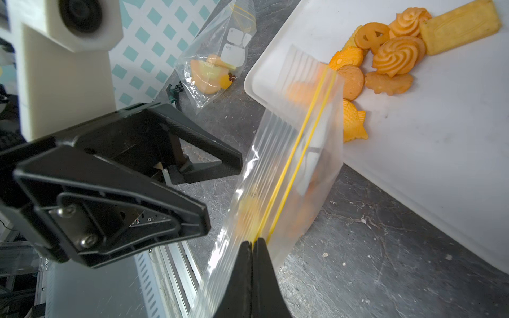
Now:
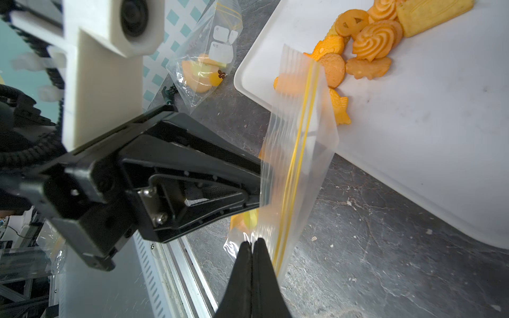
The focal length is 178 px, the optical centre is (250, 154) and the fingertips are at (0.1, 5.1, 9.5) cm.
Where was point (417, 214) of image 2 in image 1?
[436, 237]
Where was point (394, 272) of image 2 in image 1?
[410, 296]
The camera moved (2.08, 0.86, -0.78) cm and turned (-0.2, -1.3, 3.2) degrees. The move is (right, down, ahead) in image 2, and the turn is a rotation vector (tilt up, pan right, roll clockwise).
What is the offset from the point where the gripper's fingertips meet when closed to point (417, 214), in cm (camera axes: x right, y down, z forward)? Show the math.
In image 1: (436, 237)
Lens distortion: small
With the camera's turn undone = (436, 237) rotated by (0.2, 1.3, -3.2) degrees = (449, 227)
Parallax in x = 449 - 417 = 32 px
Pixels from centre = 449 - 250 = 199 px
Depth = (focal length × move right - pixels from centre × move ahead) / parallax = (178 × 2.08 - 199 × (-0.78)) / 32 = (370.24 - (-155.22)) / 32 = 525.46 / 32 = 16.4 cm
Right of the camera ≈ 15.5 cm
Down from the camera ≈ 5.2 cm
Offset = (right, down, depth) - fingertips = (15.5, 5.2, 16.4) - (0.1, 5.1, 9.5) = (15.4, 0.1, 6.9) cm
Would closing now pinch that exact spot? no
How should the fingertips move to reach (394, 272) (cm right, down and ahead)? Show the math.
In image 1: (410, 296)
Lens distortion: small
With the camera's turn undone = (410, 296) rotated by (0.2, 1.3, -3.2) degrees = (425, 289)
Parallax in x = 425 - 394 = 31 px
Pixels from centre = 425 - 250 = 175 px
Depth = (focal length × move right - pixels from centre × move ahead) / parallax = (178 × 2.08 - 175 × (-0.78)) / 31 = (370.24 - (-136.5)) / 31 = 506.74 / 31 = 16.3 cm
Right of the camera ≈ 13.2 cm
Down from the camera ≈ 10.1 cm
Offset = (right, down, depth) - fingertips = (13.2, 10.1, 16.3) - (0.1, 5.1, 9.5) = (13.1, 5.0, 6.8) cm
Would closing now pinch that exact spot? no
